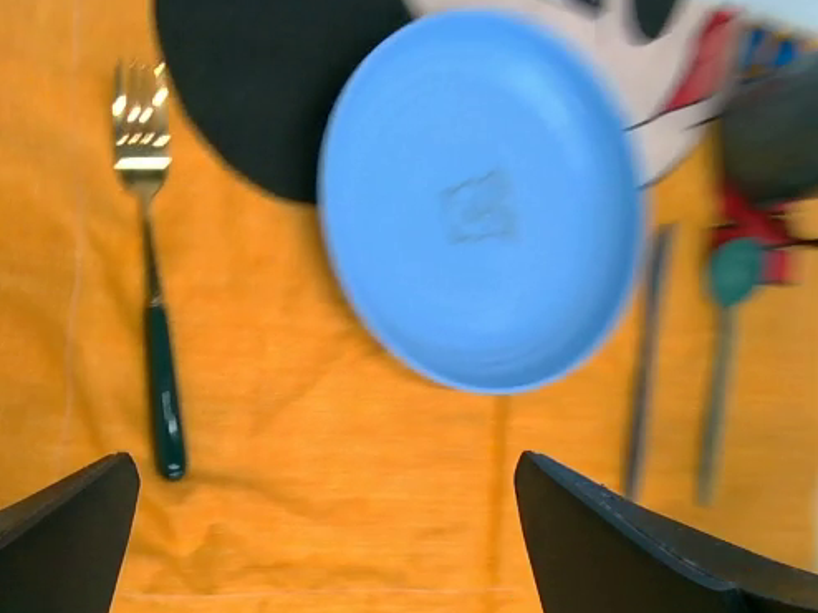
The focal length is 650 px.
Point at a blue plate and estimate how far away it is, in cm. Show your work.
Location: (481, 196)
Endpoints: (429, 18), (532, 387)
Apparent size = sqrt((532 - 429)^2 + (387 - 18)^2) = 383 px
True size ≈ 20.3 cm
Distance from the camera = focal length * true size / apparent size = 650 * 20.3 / 383 = 34.5 cm
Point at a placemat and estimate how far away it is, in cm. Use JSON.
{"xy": [336, 532], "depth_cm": 34.8}
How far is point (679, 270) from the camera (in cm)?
41.8
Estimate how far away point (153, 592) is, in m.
0.318
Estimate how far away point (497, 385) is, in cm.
35.5
